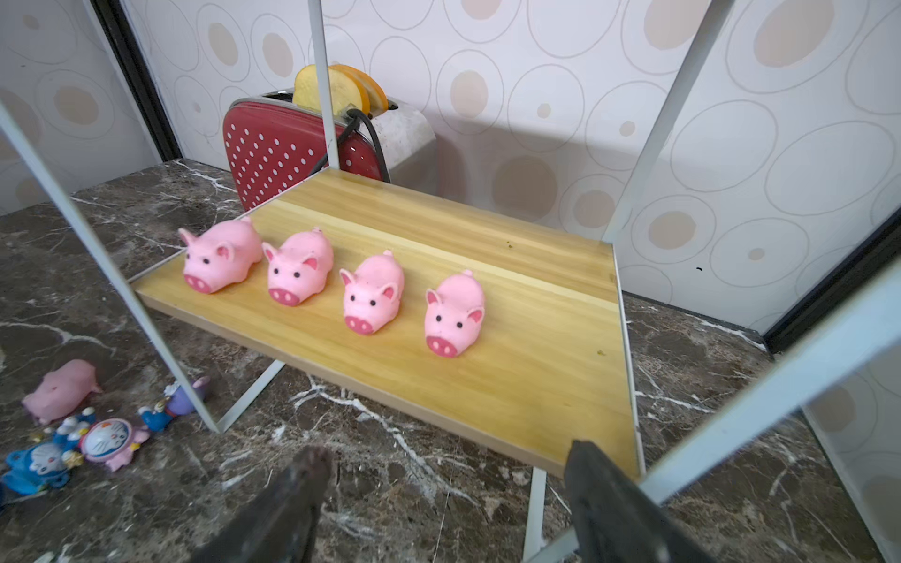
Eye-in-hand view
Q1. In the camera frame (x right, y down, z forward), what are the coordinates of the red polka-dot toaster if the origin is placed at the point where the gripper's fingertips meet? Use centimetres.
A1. (-20.3, -20.3, 26.7)

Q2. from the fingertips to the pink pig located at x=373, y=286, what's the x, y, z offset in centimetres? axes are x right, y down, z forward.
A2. (-4.1, -4.7, 7.4)

